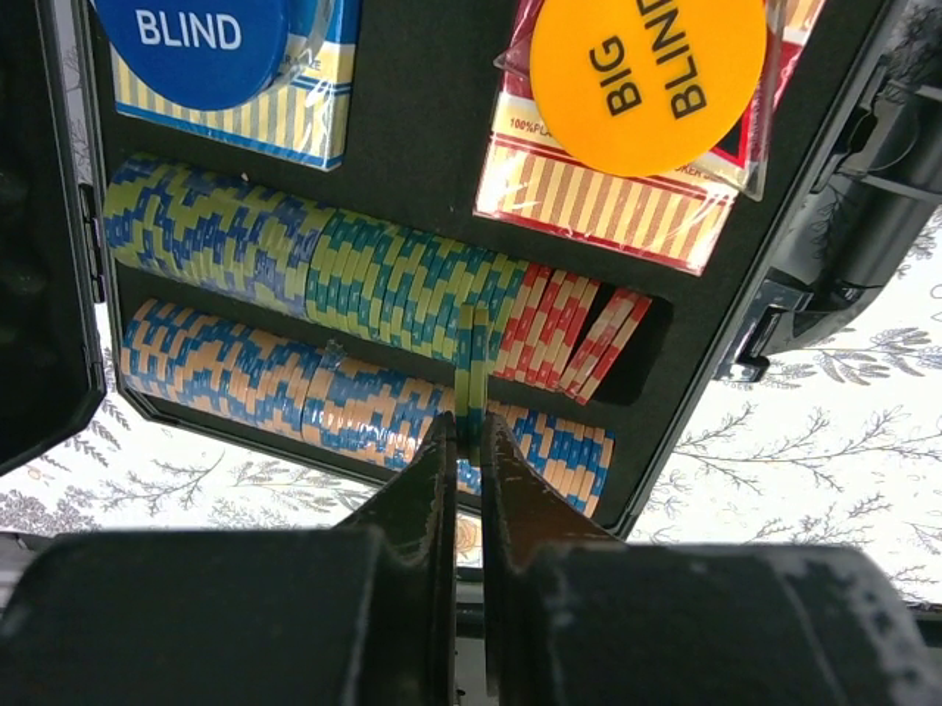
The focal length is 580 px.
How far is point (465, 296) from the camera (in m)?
0.166
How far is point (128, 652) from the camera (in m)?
0.030
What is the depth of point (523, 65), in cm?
13.2
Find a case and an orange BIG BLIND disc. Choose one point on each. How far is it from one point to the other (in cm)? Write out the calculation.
Case: at (427, 88), depth ~ 15.3 cm
Orange BIG BLIND disc: at (642, 81), depth ~ 12.4 cm
Difference in the image plane ~ 5.0 cm
Depth difference = 15.3 - 12.4 = 2.9 cm
Straight-line distance = sqrt(difference in the image plane**2 + depth difference**2) = sqrt(5.0**2 + 2.9**2) = 5.8 cm
